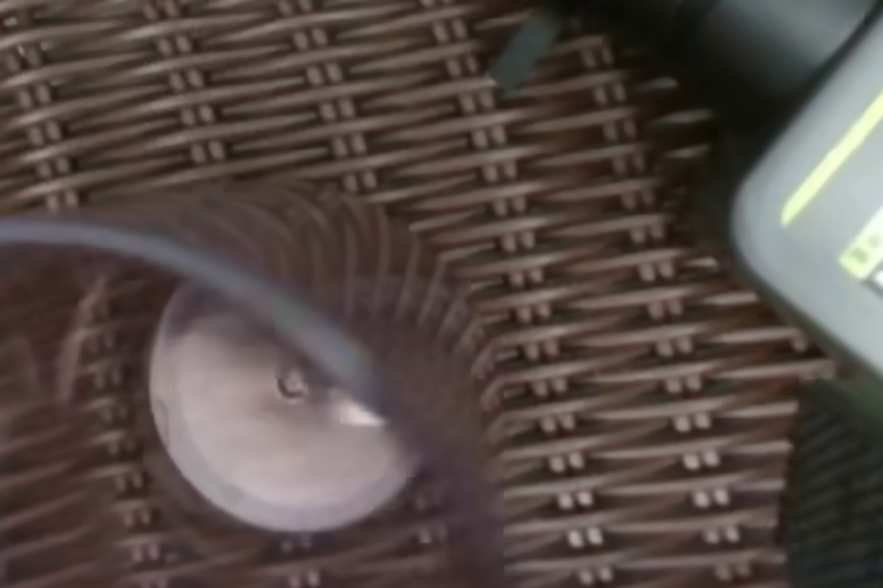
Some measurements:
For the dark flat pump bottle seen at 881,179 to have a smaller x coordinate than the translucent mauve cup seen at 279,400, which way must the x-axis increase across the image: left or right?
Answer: left
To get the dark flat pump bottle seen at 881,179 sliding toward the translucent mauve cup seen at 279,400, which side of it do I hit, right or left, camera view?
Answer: right
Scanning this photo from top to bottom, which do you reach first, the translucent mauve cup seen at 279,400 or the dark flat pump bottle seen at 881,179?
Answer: the dark flat pump bottle
